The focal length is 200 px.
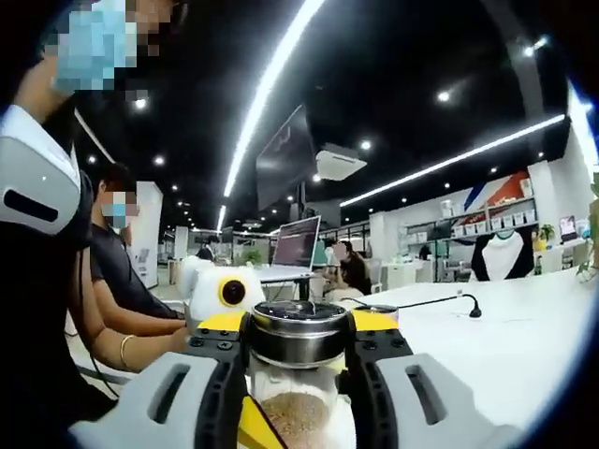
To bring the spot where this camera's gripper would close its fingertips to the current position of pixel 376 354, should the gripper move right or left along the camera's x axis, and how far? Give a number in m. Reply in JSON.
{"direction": "right", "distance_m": 0.019}

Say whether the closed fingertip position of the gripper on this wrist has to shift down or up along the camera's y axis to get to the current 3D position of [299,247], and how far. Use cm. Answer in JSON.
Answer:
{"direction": "down", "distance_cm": 4.7}

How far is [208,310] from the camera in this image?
0.142 metres

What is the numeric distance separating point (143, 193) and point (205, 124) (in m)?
2.596

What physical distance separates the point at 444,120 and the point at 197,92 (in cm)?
370.0

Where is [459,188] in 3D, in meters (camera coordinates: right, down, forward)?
(4.512, -1.010, 4.076)

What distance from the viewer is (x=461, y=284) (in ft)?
2.326

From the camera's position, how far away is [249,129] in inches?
90.34

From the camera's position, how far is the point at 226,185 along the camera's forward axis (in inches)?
180.65

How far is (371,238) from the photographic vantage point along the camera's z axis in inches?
213.74

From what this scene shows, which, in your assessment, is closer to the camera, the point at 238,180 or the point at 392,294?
the point at 392,294

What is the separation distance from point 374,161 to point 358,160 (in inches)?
32.15

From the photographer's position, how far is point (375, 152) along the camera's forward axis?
11.195ft

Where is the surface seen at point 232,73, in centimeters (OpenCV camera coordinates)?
(-77.3, -180.6, 174.9)

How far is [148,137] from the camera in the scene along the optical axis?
2600 millimetres

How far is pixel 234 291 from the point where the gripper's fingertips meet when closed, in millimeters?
71

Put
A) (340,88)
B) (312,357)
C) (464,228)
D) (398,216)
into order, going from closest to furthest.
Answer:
1. (312,357)
2. (340,88)
3. (464,228)
4. (398,216)

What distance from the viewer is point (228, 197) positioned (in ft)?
17.997

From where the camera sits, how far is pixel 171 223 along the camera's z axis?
5.502m

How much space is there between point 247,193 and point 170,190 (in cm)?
233.9

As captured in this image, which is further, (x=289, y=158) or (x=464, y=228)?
(x=464, y=228)

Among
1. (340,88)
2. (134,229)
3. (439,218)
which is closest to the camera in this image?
(340,88)

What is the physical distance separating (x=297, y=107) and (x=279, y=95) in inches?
12.62

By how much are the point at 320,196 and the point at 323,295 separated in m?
3.437

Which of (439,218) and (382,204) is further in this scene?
(382,204)

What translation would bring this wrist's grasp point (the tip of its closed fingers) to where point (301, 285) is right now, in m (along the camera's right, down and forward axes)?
(0.010, 0.243, 0.805)

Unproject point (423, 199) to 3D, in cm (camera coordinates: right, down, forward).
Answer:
(380.0, -75.2, 505.4)
